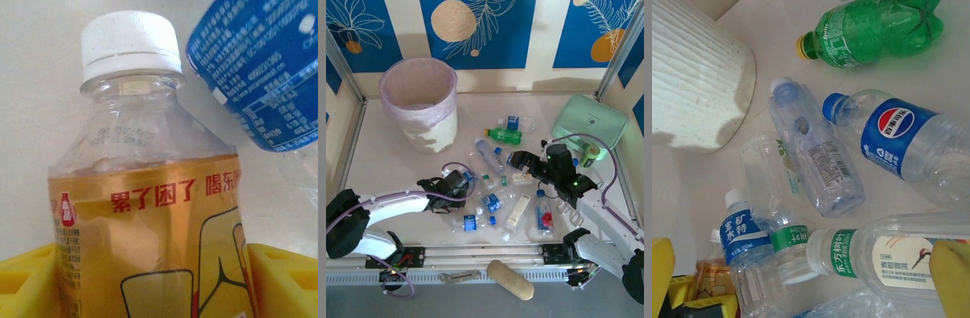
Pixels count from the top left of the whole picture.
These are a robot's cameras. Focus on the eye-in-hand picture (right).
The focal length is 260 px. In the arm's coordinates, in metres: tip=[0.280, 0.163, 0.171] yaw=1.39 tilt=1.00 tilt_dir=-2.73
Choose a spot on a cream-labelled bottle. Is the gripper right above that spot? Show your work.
Cream-labelled bottle: pixel (905, 255)
Spot straight below the gripper: (903, 247)
Offset right in the image ≈ 0.001 m
Offset up in the image ≈ -0.005 m
Image right, in the arm's axes = (cos(yaw), sin(yaw)) = (cos(1.39), sin(1.39)) = (0.180, 0.984)
Image up, in the arm's axes = (-sin(yaw), cos(yaw)) = (-0.984, 0.180)
Move = offset right × image right + offset up × image up = 0.001 × (0.180, 0.984) + (-0.005) × (-0.984, 0.180) = (0.005, 0.000) m
Goal = tip + move = (0.280, 0.163) + (0.005, 0.000) = (0.285, 0.163) m
Distance to move = √(0.005² + 0.000²) = 0.005 m
Lined up (within 0.02 m)? 0.005 < 0.02, so yes
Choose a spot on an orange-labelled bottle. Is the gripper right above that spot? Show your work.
Orange-labelled bottle: pixel (714, 274)
Spot straight below the gripper: (903, 247)
Offset right in the image ≈ -0.233 m
Offset up in the image ≈ -0.037 m
Image right, in the arm's axes = (cos(yaw), sin(yaw)) = (cos(1.39), sin(1.39)) = (0.180, 0.984)
Image up, in the arm's axes = (-sin(yaw), cos(yaw)) = (-0.984, 0.180)
Move = offset right × image right + offset up × image up = -0.233 × (0.180, 0.984) + (-0.037) × (-0.984, 0.180) = (-0.006, -0.236) m
Goal = tip + move = (0.280, 0.163) + (-0.006, -0.236) = (0.274, -0.073) m
Distance to move = √((-0.006)² + (-0.236)²) = 0.236 m
Lined up (within 0.02 m)? 0.236 ≥ 0.02, so no
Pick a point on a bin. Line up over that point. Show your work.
Bin: pixel (667, 72)
Spot straight below the gripper: (903, 247)
Offset right in the image ≈ -0.239 m
Offset up in the image ≈ 0.201 m
Image right, in the arm's axes = (cos(yaw), sin(yaw)) = (cos(1.39), sin(1.39)) = (0.180, 0.984)
Image up, in the arm's axes = (-sin(yaw), cos(yaw)) = (-0.984, 0.180)
Move = offset right × image right + offset up × image up = -0.239 × (0.180, 0.984) + 0.201 × (-0.984, 0.180) = (-0.241, -0.199) m
Goal = tip + move = (0.280, 0.163) + (-0.241, -0.199) = (0.039, -0.036) m
Distance to move = √((-0.241)² + (-0.199)²) = 0.313 m
Already lined up (within 0.02 m)? 0.313 ≥ 0.02, so no
